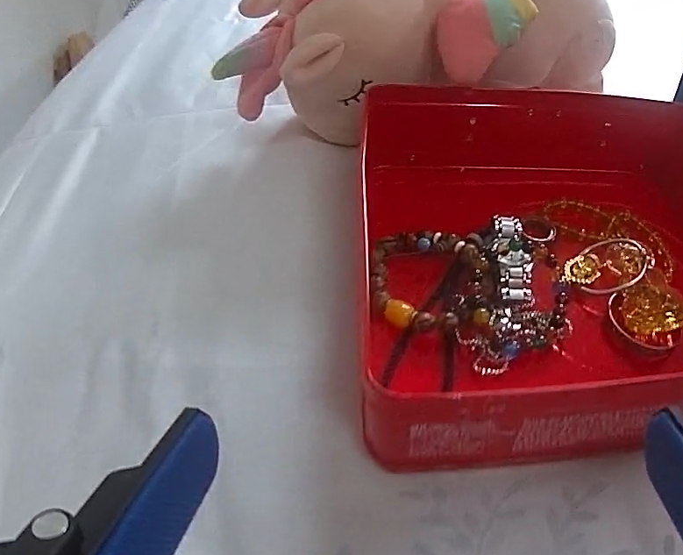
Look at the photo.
Need the closer of the silver watch near (x=510, y=268) and the spot at pixel (x=239, y=63) to the camera. silver watch near (x=510, y=268)
What's the depth of the pink plush unicorn near (x=430, y=18) in this frame (millimetres)? Number only. 329
Please give distance of the silver watch near (x=510, y=268) from the spot at pixel (x=531, y=345). Use millimetres. Number only. 46
How far off is the red tray near (x=605, y=435) from whoever took this picture (millimetres)? Number only. 208
please estimate depth for the spot at pixel (x=29, y=292)
Use millimetres. Number only. 321
Would you say the spot at pixel (x=329, y=406) or the spot at pixel (x=582, y=274) is farther from the camera? spot at pixel (x=582, y=274)
How far away does the spot at pixel (x=136, y=544) sit from the point where this was shot (millimetres)? Number only. 79
What's the camera's distance to the spot at pixel (x=24, y=109) (millimetres)? Number only. 1184
